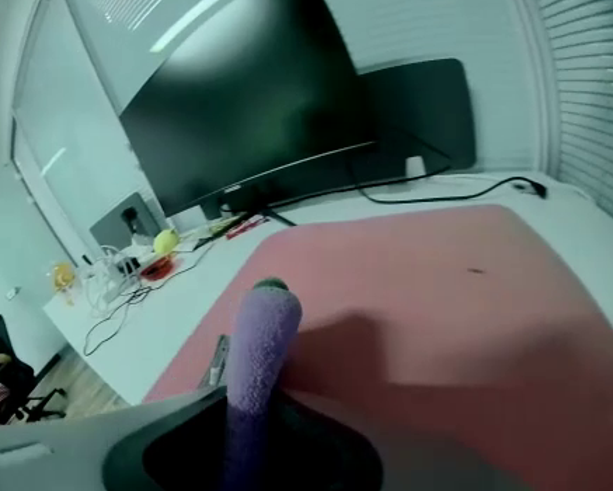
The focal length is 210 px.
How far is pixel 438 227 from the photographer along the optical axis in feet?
1.017

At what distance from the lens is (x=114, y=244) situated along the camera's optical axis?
1025 mm

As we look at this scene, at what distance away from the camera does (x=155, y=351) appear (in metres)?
0.217

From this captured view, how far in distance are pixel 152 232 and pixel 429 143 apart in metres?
1.073

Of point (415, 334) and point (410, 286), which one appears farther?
point (410, 286)

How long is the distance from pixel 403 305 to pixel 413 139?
0.434 meters

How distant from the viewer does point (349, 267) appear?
28.0cm

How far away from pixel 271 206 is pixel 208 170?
8.71 inches

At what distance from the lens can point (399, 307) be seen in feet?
0.656

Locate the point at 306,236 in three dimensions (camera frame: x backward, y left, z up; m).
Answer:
(-0.392, 0.000, 0.017)

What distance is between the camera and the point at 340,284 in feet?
0.831

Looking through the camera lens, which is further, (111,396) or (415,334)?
(111,396)

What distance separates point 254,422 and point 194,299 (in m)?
0.292

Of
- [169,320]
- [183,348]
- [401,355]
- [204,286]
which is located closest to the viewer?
[401,355]

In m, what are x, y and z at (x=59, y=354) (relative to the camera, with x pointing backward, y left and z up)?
(-1.328, 3.134, -1.281)

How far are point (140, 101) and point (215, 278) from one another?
0.549m

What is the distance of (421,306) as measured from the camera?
195 mm

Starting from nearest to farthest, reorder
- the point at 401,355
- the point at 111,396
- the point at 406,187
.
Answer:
the point at 401,355 < the point at 406,187 < the point at 111,396

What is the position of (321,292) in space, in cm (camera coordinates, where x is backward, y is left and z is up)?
(-24.7, -1.9, -5.4)

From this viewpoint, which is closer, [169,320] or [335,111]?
[169,320]

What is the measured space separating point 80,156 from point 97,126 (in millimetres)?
308

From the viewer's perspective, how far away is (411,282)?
0.227 meters

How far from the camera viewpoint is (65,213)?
107.9 centimetres
